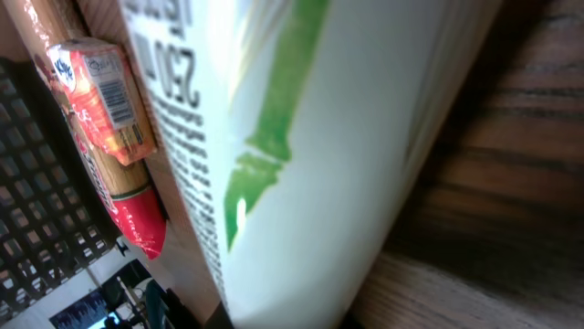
The point at (x=91, y=286) and the point at (x=307, y=269): which of them is farther from the lens? Answer in JSON. Answer: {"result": "point at (x=91, y=286)"}
which one closer to camera, the point at (x=50, y=114) or the point at (x=99, y=48)? Answer in JSON. Answer: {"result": "point at (x=99, y=48)"}
Say the depth of the point at (x=563, y=308). In meters, please. No need to be exact. Answer in JSON. Answer: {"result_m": 0.06}
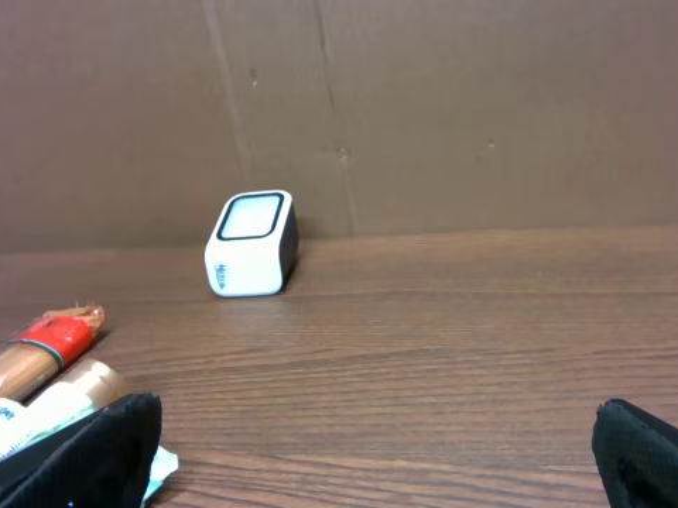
The point at (x=50, y=426) and the point at (x=586, y=208): which of them is farther from the lens? Answer in JSON. Answer: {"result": "point at (x=586, y=208)"}
which one closer to camera, the point at (x=493, y=366) or the point at (x=488, y=229)? Answer in JSON. Answer: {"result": "point at (x=493, y=366)"}
Say the depth of the point at (x=610, y=243). In meters, please. No need to be exact. Answer in JSON. Answer: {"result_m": 0.53}
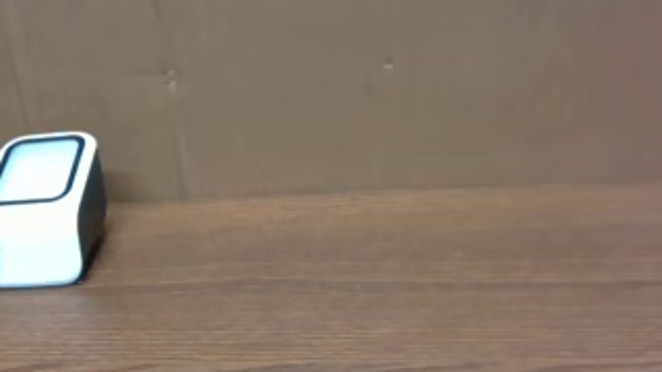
which one closer to camera, the point at (x=586, y=48) or the point at (x=121, y=331)? Answer in JSON. Answer: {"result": "point at (x=121, y=331)"}
Say the depth of the point at (x=656, y=182). In meters, please. No need to be exact. Answer in JSON. Answer: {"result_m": 0.63}
